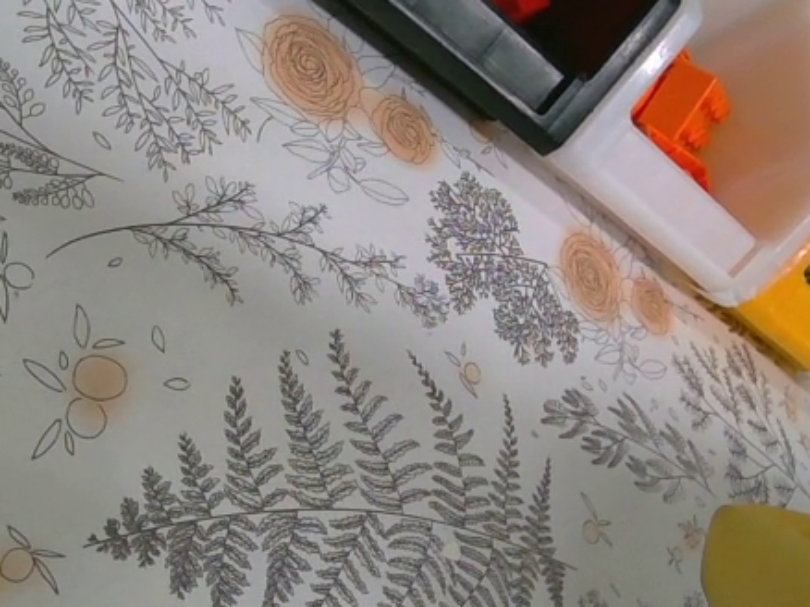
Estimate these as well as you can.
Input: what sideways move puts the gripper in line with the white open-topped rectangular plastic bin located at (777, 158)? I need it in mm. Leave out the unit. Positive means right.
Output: 195
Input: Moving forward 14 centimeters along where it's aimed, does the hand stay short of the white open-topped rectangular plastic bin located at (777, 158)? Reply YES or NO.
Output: YES.
